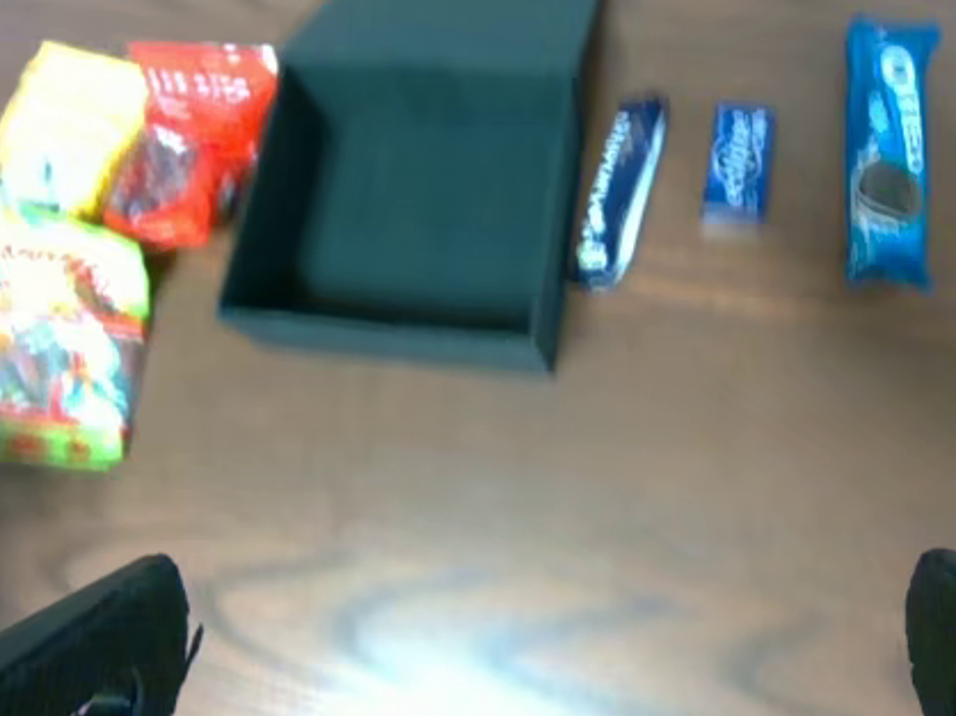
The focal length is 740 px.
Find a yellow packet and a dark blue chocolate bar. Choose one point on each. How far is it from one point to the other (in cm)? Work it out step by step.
Yellow packet: at (72, 122), depth ≈ 55.9 cm
Dark blue chocolate bar: at (737, 179), depth ≈ 48.3 cm
Offset in the image plane ≈ 48.8 cm
Depth offset = 55.9 − 48.3 = 7.6 cm
Total distance = √(offset in the image plane² + depth offset²) = √(48.8² + 7.6²) = 49.4 cm
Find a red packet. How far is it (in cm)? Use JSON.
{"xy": [209, 78], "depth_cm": 54.1}
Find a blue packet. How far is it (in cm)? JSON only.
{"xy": [890, 46], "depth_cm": 48.0}
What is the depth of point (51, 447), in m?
0.50
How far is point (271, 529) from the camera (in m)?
0.48
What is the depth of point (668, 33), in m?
0.55
